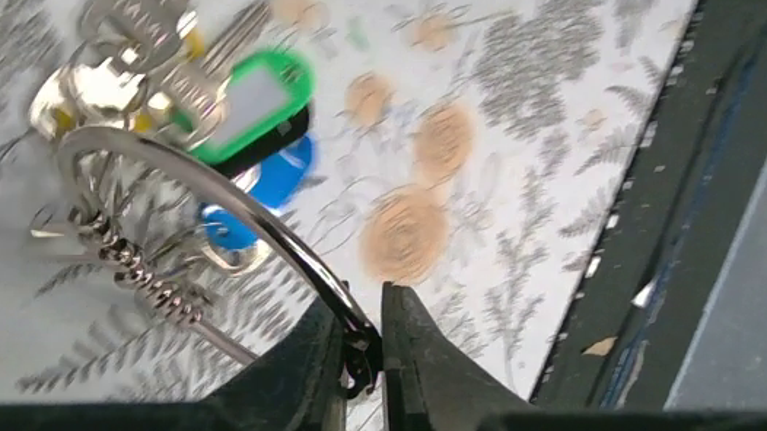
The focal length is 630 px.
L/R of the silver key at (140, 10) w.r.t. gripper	Left.
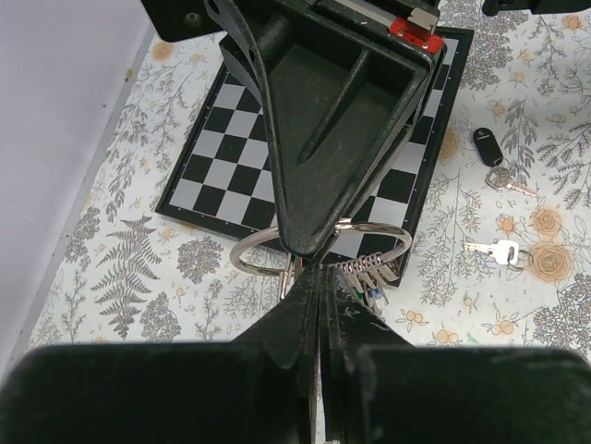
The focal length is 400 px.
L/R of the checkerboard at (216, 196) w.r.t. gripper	Left.
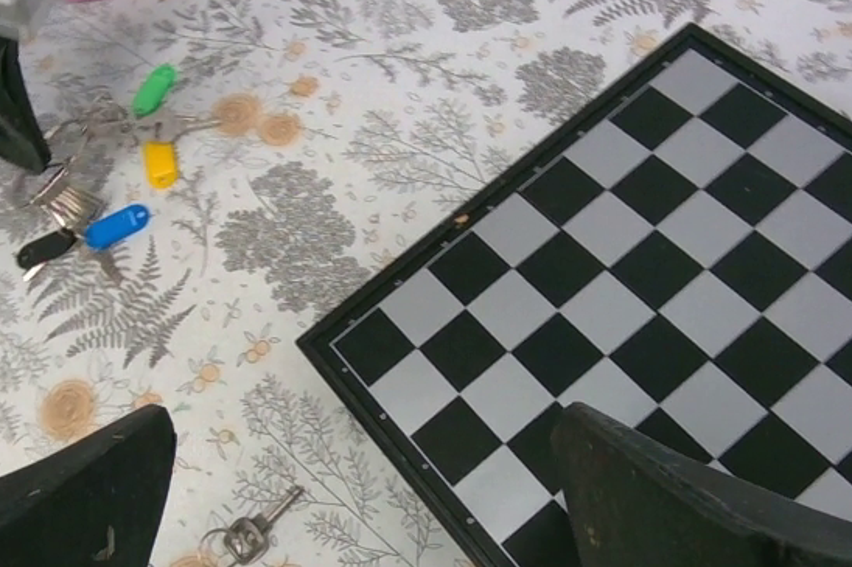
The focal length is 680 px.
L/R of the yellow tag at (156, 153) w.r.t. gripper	Left.
